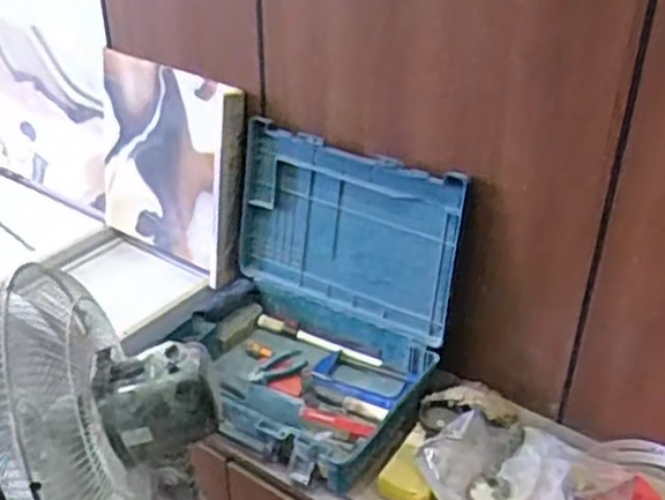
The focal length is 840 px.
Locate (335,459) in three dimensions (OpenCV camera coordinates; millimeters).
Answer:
(5, 358, 1421)

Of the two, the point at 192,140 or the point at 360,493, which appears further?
the point at 192,140

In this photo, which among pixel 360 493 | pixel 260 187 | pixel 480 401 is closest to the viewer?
pixel 360 493

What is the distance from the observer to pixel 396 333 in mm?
1676

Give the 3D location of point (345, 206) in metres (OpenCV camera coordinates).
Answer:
(0.026, -0.086, 1.668)

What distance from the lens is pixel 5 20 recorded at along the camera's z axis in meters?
2.122

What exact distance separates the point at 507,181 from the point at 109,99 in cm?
100.7

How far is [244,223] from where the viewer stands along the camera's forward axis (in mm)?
1809

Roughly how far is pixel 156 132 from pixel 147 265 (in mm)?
341

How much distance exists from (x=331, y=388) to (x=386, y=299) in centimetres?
20.8

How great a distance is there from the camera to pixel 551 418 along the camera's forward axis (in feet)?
5.307

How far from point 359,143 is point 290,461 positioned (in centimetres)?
73.5

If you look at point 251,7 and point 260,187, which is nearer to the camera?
point 251,7

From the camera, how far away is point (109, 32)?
1902 millimetres

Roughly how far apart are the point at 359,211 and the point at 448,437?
479 millimetres

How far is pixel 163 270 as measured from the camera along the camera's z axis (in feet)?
6.745

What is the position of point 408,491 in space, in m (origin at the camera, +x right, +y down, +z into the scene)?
(0.125, 0.400, 1.370)

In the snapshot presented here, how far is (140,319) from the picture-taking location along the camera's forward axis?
2.005 m

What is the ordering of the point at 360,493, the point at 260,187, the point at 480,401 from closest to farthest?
the point at 360,493 → the point at 480,401 → the point at 260,187

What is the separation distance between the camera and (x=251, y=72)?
1704 millimetres

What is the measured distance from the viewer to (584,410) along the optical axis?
1.574m

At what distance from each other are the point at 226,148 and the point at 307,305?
0.369 metres

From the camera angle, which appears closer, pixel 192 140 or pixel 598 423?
pixel 598 423
